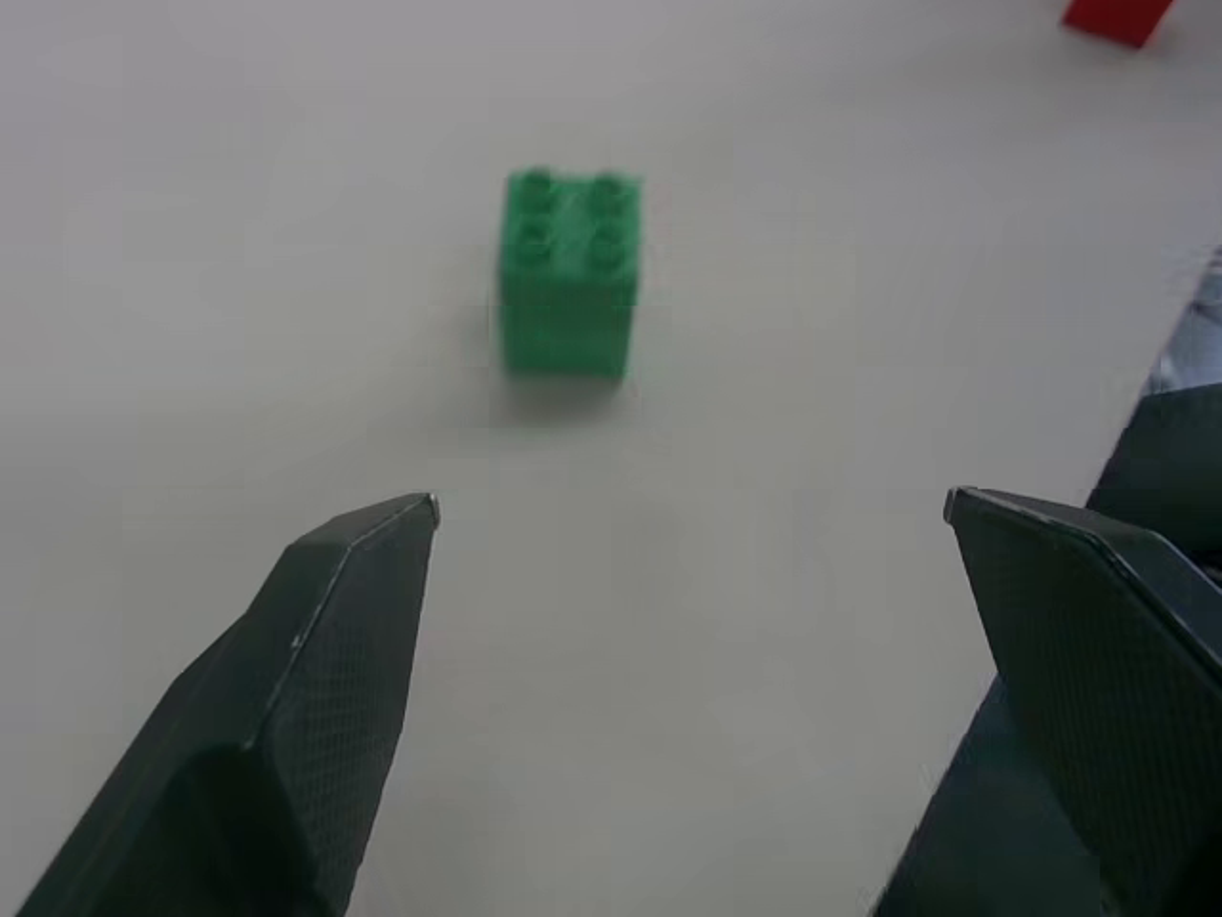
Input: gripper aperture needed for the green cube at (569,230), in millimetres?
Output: Roughly 30 mm.
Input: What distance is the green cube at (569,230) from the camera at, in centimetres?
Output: The green cube at (569,230) sits about 17.0 cm away.
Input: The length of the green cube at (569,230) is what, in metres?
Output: Roughly 0.045 m at its longest.
